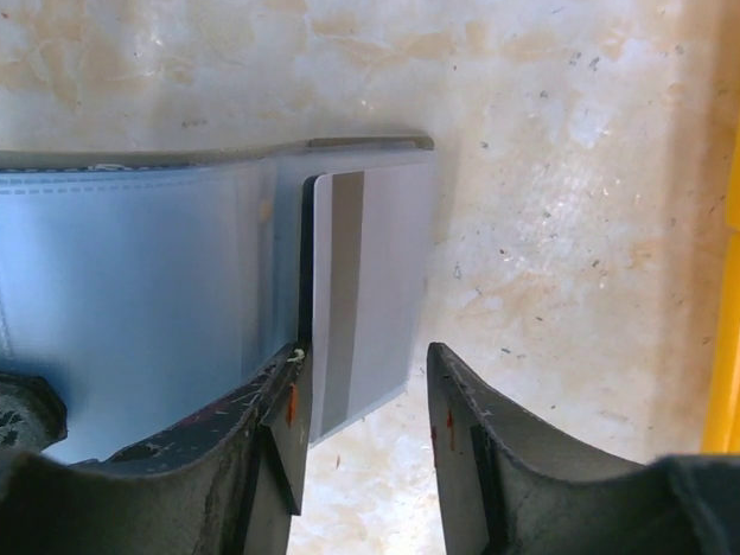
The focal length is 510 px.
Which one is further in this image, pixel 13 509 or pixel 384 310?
pixel 384 310

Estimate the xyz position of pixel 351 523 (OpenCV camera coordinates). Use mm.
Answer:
(-9, 122, 252)

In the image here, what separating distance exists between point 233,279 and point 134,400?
0.110 ft

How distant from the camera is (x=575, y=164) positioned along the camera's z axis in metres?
0.186

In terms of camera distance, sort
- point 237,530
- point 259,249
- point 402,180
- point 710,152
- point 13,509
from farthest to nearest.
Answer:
point 710,152, point 402,180, point 259,249, point 237,530, point 13,509

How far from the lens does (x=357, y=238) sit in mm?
149

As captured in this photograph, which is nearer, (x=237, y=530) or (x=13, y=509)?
(x=13, y=509)

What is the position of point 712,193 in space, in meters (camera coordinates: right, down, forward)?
(0.128, -0.031, 0.187)

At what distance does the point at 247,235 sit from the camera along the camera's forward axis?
0.118 metres

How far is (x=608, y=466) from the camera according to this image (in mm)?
65

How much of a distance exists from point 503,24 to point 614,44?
0.127 ft

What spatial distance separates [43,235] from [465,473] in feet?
0.281

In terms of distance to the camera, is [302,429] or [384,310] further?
[384,310]

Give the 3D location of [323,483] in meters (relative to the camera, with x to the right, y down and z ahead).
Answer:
(-0.022, 0.098, 0.244)

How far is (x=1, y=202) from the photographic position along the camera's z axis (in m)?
0.090

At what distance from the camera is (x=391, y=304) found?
177 mm

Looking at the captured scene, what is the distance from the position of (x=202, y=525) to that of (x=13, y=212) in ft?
0.225

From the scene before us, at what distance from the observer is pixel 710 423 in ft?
0.619

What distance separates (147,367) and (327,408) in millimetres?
65

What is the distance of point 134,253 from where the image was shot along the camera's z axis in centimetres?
10.4

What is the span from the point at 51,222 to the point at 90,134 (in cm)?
11.6

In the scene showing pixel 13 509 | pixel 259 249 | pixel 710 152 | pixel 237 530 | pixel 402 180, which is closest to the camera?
pixel 13 509

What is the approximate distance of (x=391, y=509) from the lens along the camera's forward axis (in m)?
0.247
